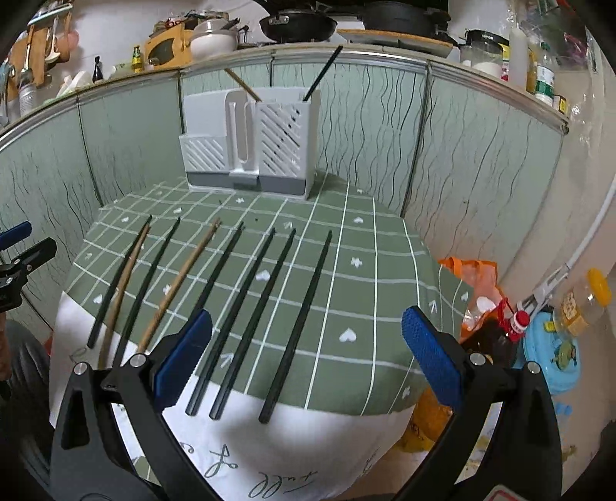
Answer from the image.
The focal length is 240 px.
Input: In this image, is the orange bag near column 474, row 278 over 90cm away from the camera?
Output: No.
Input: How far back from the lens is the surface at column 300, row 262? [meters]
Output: About 0.273m.
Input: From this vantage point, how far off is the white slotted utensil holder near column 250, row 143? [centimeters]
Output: About 34.5cm.
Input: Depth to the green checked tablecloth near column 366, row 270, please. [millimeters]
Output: About 267mm.
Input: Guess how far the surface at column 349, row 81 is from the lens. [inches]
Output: About 20.2in.
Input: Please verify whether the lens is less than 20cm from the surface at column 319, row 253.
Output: No.
